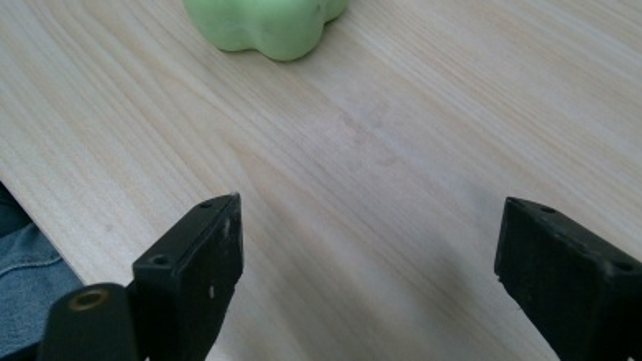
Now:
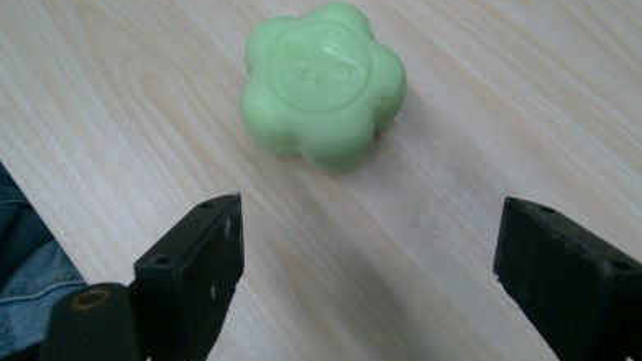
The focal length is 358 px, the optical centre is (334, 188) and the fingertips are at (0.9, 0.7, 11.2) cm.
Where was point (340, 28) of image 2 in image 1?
out of view
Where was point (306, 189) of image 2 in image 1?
[262, 84]
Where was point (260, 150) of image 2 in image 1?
[209, 50]
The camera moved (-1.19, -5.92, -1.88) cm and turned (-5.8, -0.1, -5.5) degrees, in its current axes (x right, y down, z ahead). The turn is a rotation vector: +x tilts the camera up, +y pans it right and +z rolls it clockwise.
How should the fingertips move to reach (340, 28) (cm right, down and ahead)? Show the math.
In image 1: out of view, so can't triangulate
Depth ~ 13.5 cm
Right of the camera = (x - centre x) * depth / focal length = (340 - 334) * 13.5 / 358 = 0.2 cm
Down from the camera = (y - centre y) * depth / focal length = (28 - 188) * 13.5 / 358 = -6.0 cm
Offset = (right, down, depth) - fingertips = (0.2, -6.0, 13.5) - (0.9, 0.7, 11.2) = (-0.7, -6.7, 2.3) cm
Between the fingers? no
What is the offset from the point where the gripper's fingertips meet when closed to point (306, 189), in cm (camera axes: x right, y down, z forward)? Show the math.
In image 1: (262, 84)
Lens distortion: small
Without the rotation = (262, 84) rotated by (5.8, 0.1, 5.5) degrees = (272, 37)
Parallax in y = 37 - 189 = -152 px
Pixels from centre = 37 - 188 = -151 px
Depth = (focal length * move down - pixels from centre * move ahead) / parallax = (358 * (-5.92) - (-151) * (-1.88)) / (-152) = (-2119.36 - 283.88) / (-152) = -2403.24 / (-152) = 15.8 cm
Right of the camera = (x - centre x) * depth / focal length = (306 - 334) * 15.8 / 358 = -1.2 cm
Down from the camera = (y - centre y) * depth / focal length = (189 - 188) * 15.8 / 358 = 0.0 cm
Offset = (right, down, depth) - fingertips = (-1.2, 0.0, 15.8) - (0.9, 0.7, 11.2) = (-2.1, -0.7, 4.6) cm
Between the fingers? no
